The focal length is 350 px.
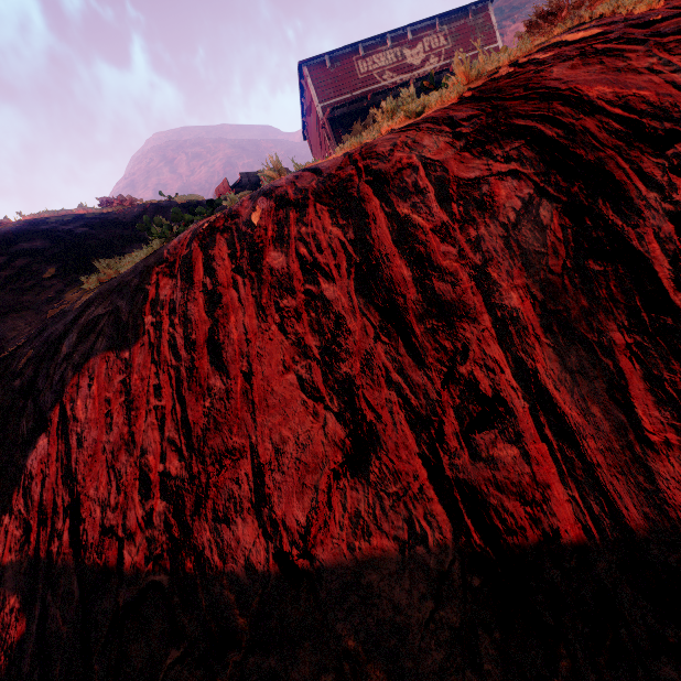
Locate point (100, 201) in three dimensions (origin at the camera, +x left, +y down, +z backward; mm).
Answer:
(8135, -4741, -11830)

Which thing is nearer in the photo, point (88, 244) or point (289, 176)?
point (289, 176)

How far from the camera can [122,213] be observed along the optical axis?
10722 mm

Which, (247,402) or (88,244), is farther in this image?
(88,244)

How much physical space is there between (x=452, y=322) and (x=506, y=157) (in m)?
1.26

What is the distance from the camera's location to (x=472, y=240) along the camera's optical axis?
2293mm

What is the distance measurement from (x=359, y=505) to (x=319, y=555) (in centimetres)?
38

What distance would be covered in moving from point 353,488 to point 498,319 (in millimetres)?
1387

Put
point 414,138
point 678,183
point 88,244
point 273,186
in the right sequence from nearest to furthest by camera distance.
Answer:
1. point 678,183
2. point 414,138
3. point 273,186
4. point 88,244

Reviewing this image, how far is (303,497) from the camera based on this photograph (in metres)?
2.30

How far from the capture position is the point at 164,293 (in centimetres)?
348

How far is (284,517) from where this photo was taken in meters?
2.30

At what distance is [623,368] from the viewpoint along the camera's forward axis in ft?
6.85

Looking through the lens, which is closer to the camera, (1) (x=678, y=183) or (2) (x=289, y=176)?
(1) (x=678, y=183)

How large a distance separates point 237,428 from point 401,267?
5.48ft

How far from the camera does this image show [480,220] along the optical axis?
231 cm

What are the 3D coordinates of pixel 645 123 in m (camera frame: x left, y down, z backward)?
(-2.01, -1.43, -2.33)

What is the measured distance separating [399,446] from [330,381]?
618 millimetres

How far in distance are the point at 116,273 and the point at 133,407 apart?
15.1 ft

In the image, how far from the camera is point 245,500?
96.2 inches

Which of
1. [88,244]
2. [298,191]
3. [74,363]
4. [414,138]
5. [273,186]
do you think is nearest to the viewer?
[414,138]

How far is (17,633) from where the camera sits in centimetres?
310

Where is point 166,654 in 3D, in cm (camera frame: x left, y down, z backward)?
(110, 199, -225)
